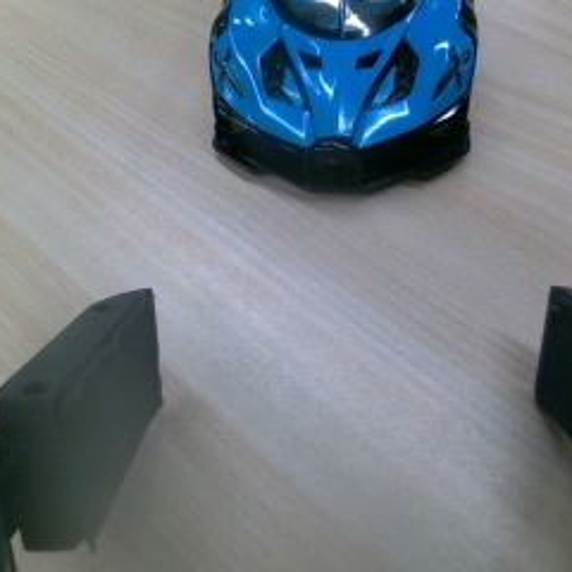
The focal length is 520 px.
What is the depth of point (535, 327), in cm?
10.9
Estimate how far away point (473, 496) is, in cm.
9.3
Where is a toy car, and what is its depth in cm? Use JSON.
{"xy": [344, 82], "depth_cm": 12.3}
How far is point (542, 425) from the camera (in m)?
0.099
